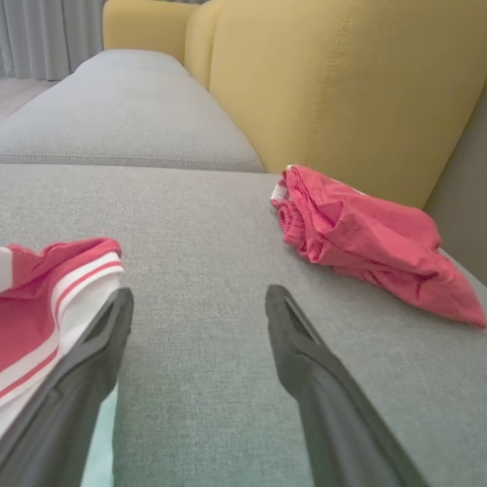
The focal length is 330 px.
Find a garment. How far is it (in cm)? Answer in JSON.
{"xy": [358, 234], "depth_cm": 23.1}
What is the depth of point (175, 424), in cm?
16.5
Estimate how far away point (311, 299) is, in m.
0.243
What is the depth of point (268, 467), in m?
0.156
